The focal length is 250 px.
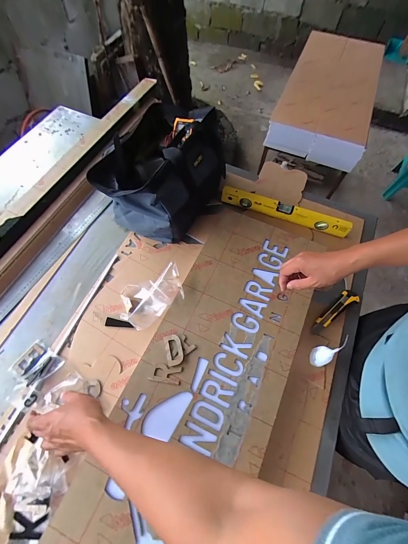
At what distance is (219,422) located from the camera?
0.506 metres

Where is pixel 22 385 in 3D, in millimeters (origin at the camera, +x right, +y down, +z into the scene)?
(-401, 250, 559)

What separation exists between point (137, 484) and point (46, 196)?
29.75 inches

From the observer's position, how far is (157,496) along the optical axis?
0.263 meters

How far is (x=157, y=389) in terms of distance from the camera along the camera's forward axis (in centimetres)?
52.6

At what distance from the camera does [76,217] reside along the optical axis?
0.767m

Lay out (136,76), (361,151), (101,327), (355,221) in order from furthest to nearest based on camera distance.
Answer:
(136,76) → (361,151) → (355,221) → (101,327)

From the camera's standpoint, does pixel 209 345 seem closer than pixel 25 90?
Yes

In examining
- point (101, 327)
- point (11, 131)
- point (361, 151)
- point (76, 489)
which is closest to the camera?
point (76, 489)

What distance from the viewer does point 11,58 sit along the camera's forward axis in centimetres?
136.0

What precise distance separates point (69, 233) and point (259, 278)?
1.828ft

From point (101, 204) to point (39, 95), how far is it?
4.114 feet

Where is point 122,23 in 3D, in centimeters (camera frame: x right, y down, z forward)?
(-40.1, -122.9, 125.0)

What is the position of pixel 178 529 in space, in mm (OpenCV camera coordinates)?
(-23, 237, 233)

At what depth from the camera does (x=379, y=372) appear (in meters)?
0.463

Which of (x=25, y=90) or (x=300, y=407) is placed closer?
(x=300, y=407)

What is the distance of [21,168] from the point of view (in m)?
0.839

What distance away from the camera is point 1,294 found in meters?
0.646

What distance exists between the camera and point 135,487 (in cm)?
28.0

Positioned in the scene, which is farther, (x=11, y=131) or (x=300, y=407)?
(x=11, y=131)

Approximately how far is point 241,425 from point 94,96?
1.803 metres

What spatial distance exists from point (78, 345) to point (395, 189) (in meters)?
2.255

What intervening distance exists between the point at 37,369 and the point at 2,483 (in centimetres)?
20.2
